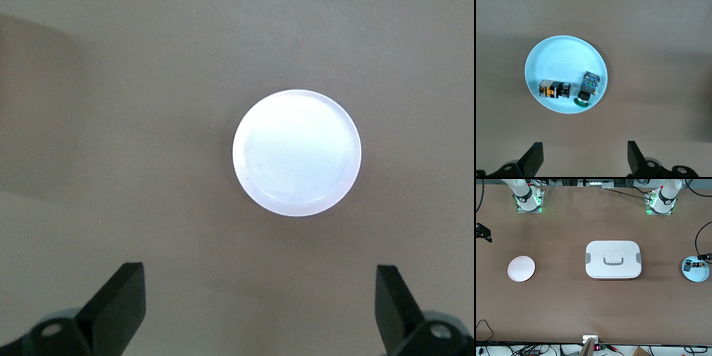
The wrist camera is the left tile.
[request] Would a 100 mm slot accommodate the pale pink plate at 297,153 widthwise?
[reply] no
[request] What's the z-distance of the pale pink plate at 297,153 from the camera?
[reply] Estimated at 57.6 cm.
